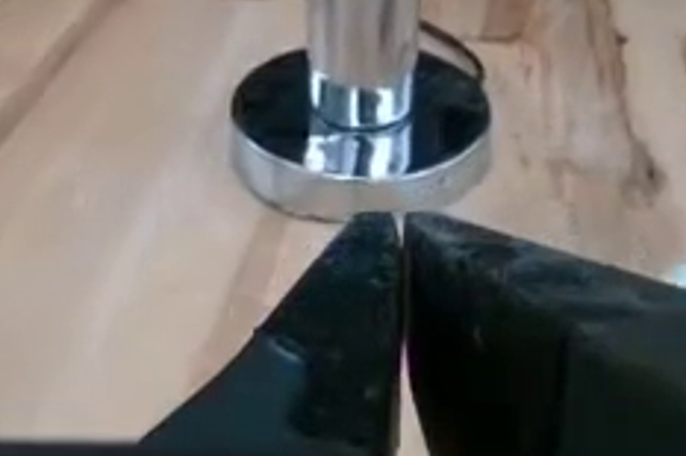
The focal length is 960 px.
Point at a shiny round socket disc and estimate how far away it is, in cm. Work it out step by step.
Position in the image: (325, 172)
Endpoints: (236, 133), (486, 139)
Size in pixels = sqrt((486 - 236)^2 + (139 - 133)^2) = 250 px
Actual size ≈ 9.1 cm
Depth = focal length * actual size / size in pixels = 960 * 9.1 / 250 = 34.9 cm
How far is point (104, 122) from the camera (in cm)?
38.2
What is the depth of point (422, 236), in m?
0.096
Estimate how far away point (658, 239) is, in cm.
31.6
